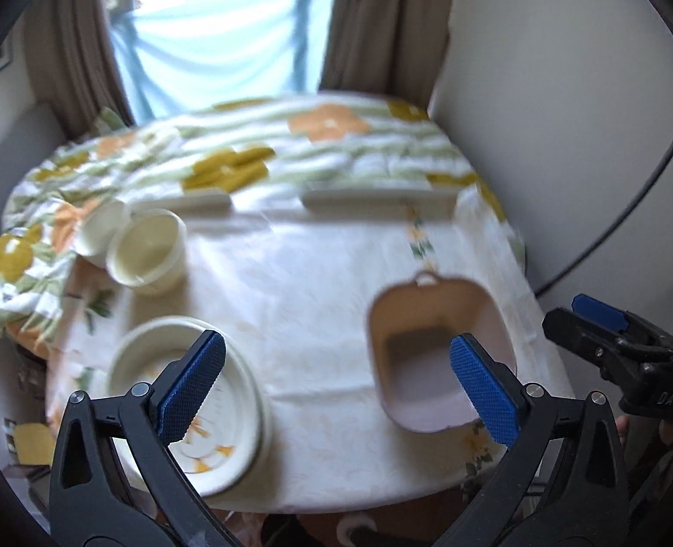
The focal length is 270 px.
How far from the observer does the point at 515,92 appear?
0.592m

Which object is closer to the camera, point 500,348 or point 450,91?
point 500,348

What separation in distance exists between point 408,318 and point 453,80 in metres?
1.199

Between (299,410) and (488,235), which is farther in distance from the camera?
(488,235)

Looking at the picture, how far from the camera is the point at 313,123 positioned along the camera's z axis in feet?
2.804

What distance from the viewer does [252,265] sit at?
32.3 centimetres

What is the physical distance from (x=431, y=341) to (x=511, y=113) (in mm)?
878

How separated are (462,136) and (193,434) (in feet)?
4.187

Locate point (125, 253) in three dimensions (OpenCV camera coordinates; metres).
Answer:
(-0.281, -0.021, 0.274)

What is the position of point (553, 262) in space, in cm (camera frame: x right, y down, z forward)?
(66.4, -2.3, 62.1)

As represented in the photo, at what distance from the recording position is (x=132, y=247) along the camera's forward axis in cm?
28.4

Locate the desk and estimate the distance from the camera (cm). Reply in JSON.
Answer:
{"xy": [294, 296], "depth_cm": 30.5}

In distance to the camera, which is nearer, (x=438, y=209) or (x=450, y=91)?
(x=438, y=209)

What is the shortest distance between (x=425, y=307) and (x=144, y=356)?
1.006 ft

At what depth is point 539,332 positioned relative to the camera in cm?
25.0

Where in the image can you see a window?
[217, 47]

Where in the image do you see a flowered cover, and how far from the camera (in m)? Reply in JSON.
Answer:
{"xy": [251, 144], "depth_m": 0.769}

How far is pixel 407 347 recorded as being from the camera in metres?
0.276

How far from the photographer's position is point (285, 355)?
0.266 m

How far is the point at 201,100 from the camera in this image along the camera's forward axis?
42.99 inches
